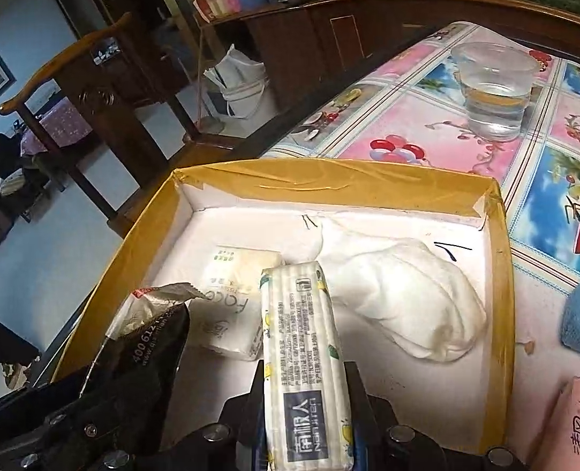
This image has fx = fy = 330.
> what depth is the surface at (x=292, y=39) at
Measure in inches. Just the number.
52.5
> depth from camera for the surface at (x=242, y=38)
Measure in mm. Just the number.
1653
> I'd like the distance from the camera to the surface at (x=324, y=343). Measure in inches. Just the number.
3.7
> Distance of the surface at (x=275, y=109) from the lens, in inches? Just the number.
72.5
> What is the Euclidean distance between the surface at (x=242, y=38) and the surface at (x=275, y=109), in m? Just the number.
0.491
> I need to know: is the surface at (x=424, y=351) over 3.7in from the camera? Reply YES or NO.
YES
